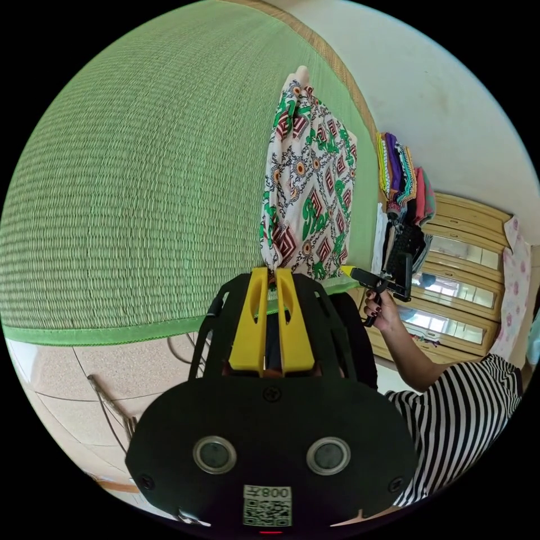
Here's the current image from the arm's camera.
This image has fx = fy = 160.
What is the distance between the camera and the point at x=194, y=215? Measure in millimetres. Depth: 133 mm.
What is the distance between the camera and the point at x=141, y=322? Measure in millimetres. Depth: 110 mm.
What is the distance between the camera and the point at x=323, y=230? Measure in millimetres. Depth: 272 mm.
